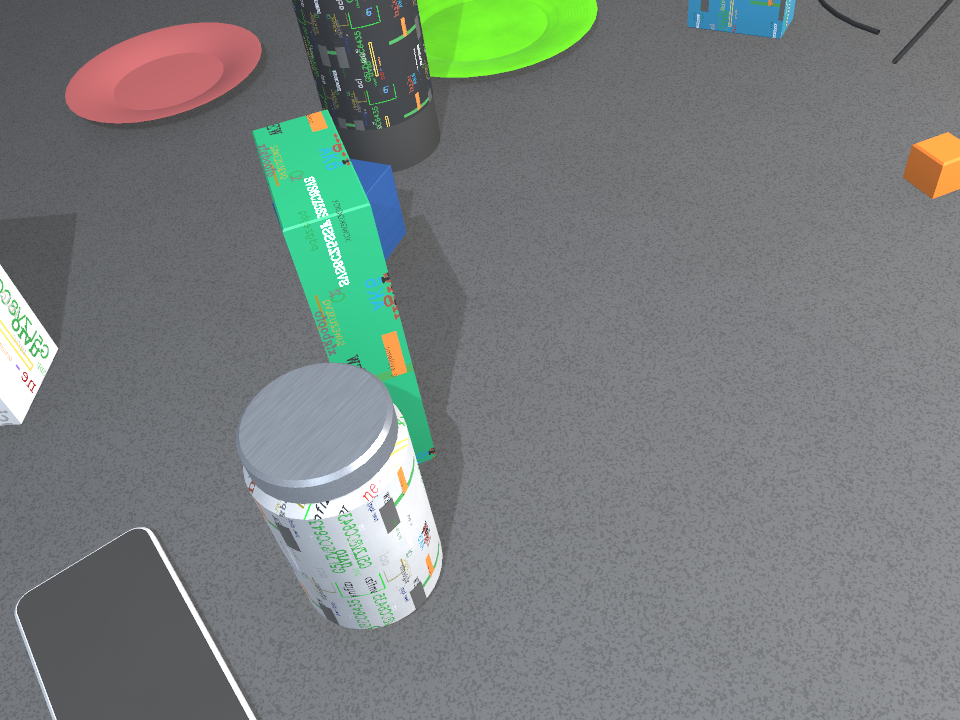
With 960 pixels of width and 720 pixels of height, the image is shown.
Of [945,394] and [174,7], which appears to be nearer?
[945,394]

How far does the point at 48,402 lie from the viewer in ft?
1.789

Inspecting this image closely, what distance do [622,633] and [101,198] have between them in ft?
1.800

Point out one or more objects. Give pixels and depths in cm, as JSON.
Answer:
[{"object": "plate", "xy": [499, 33], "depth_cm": 80.5}, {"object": "block", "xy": [935, 165], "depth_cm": 56.1}]

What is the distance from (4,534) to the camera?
47.8 centimetres

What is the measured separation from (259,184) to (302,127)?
12.01 inches

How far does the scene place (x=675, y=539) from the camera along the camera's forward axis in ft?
1.396

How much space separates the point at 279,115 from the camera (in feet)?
2.486

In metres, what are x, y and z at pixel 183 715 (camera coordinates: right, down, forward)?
(-0.134, 0.160, 0.386)

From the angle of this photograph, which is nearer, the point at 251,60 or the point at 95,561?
the point at 95,561

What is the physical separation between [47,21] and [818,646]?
39.47 inches

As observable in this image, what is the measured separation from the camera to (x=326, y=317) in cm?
38.3

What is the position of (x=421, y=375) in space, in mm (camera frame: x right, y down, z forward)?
(-36, 9, 522)

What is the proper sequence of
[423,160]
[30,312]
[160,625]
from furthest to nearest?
[423,160] → [30,312] → [160,625]

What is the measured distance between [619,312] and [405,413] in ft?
0.552

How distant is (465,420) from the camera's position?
49.4 cm

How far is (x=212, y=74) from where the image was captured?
0.818 meters

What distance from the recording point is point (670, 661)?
0.384 metres
